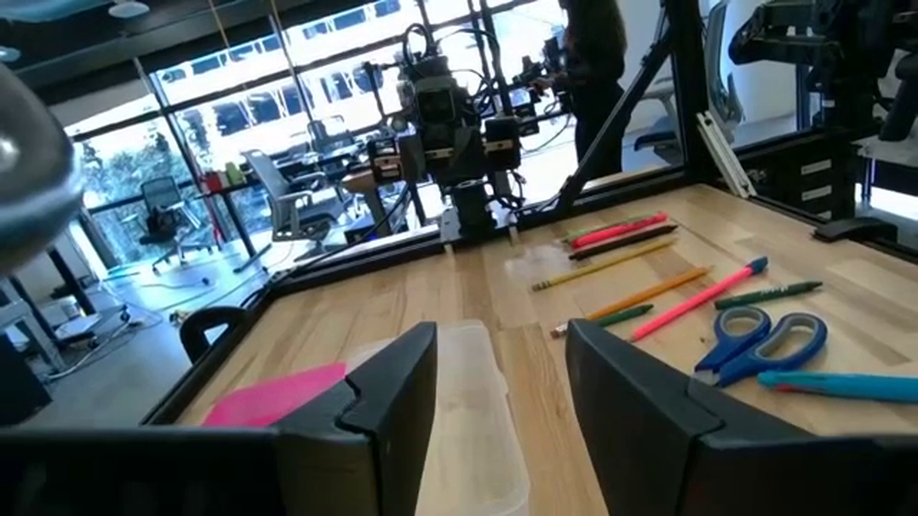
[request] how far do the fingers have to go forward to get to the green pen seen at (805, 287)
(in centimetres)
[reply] 27.1 centimetres.
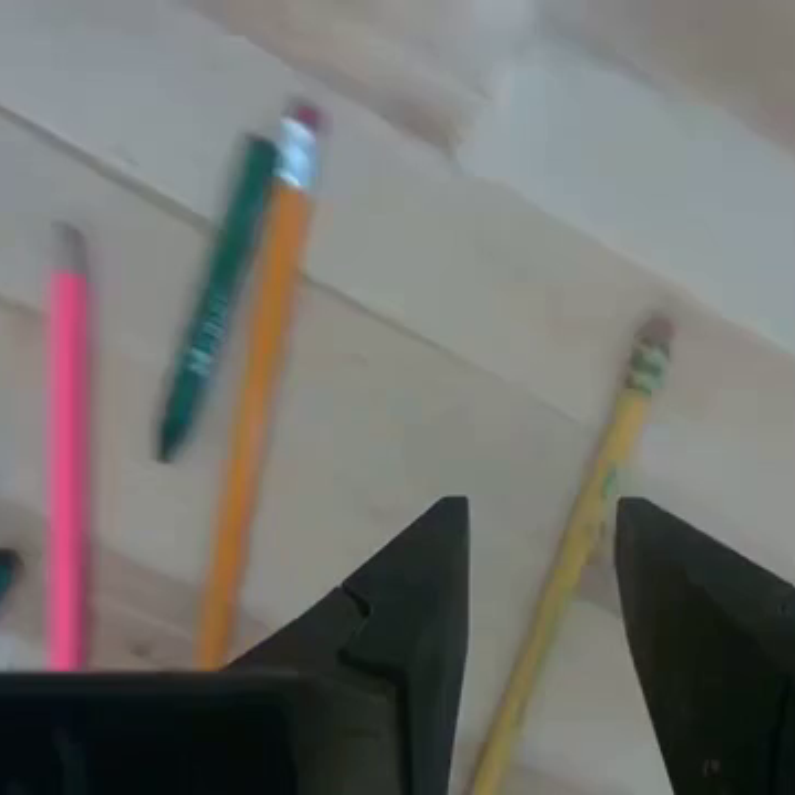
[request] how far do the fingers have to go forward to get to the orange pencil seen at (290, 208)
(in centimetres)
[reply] 9.1 centimetres.
